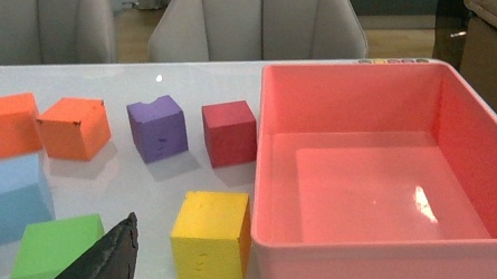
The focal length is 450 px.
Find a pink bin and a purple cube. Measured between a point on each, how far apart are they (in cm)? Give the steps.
Pink bin: at (392, 178), depth ≈ 53.9 cm
Purple cube: at (159, 131), depth ≈ 56.3 cm
Difference in the image plane ≈ 29.4 cm
Depth difference = 56.3 - 53.9 = 2.4 cm
Total distance = √(difference in the image plane² + depth difference²) = √(29.4² + 2.4²) = 29.5 cm
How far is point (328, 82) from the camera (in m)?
0.59
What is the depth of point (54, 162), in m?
0.59
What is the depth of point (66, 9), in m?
1.05
